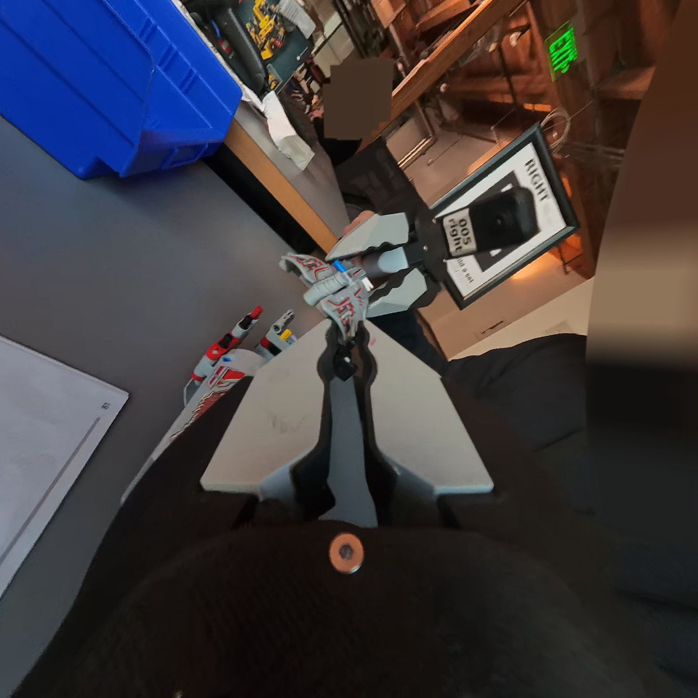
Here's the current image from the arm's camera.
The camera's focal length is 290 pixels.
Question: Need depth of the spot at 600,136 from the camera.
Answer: 3444 mm.

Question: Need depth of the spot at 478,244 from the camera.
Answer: 271 mm.

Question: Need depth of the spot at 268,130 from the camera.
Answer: 513 mm.

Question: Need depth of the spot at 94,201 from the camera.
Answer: 206 mm.

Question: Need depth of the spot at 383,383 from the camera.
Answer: 93 mm.

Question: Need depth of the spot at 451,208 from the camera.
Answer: 631 mm.

